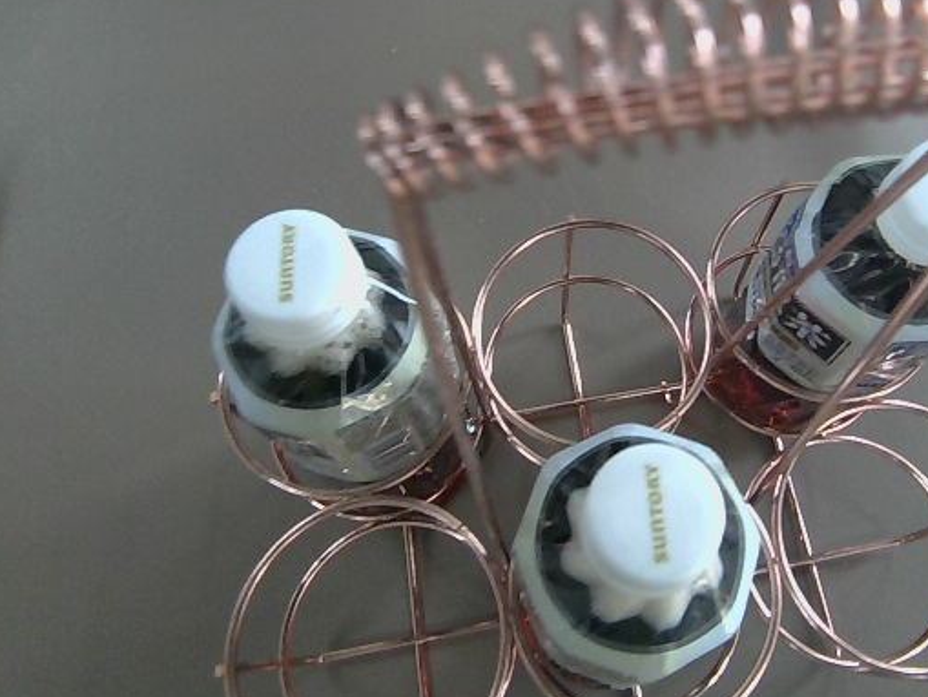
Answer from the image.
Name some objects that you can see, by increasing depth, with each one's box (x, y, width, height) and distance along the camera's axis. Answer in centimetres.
bottle with white cap: [512, 425, 246, 263]; 17.8 cm
bottle with white cap: [211, 210, 234, 274]; 21.0 cm

